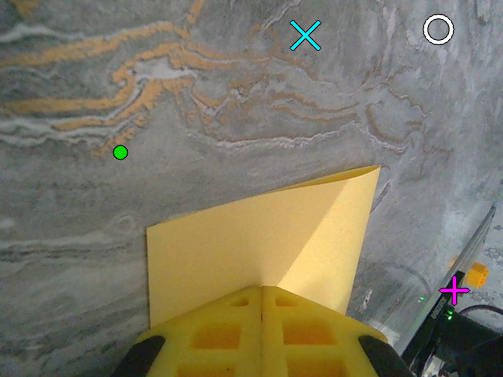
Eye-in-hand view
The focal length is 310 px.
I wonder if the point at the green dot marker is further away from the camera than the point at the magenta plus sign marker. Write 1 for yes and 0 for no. 0
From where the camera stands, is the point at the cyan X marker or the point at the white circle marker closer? The point at the cyan X marker.
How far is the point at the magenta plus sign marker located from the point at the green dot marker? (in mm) 485mm.
